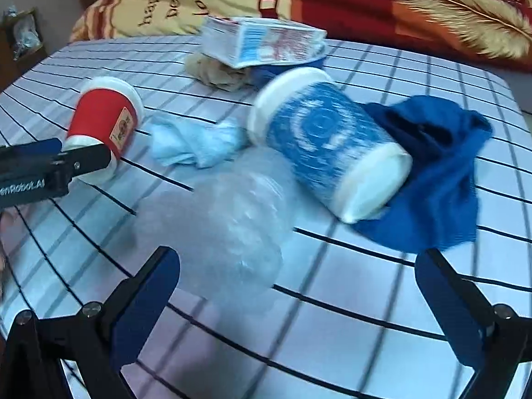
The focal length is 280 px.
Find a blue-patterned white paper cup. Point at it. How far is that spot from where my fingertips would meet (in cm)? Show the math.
Where the fingertips would meet: at (298, 245), depth ≈ 12.9 cm
Blue-patterned white paper cup: at (340, 152), depth ≈ 14.0 cm
Forward = object depth − fingertip depth = 14.0 − 12.9 = 1.1 cm
Right of the fingertips ≈ 2.1 cm
Down from the fingertips ≈ -4.4 cm
Distance = √(forward² + right² + down²) = √(1.1² + 2.1² + (-4.4)²) = 5.0 cm
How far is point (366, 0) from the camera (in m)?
0.389
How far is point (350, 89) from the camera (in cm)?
29.2
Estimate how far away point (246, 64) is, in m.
0.203
